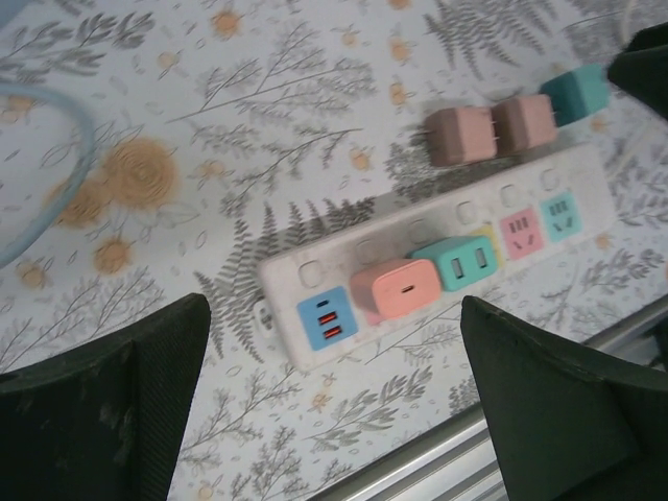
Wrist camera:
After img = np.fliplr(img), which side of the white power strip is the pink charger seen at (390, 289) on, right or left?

right

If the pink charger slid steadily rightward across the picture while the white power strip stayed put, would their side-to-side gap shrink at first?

yes

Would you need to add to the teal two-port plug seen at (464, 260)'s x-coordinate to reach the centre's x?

no

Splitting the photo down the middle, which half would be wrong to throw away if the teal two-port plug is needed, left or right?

right

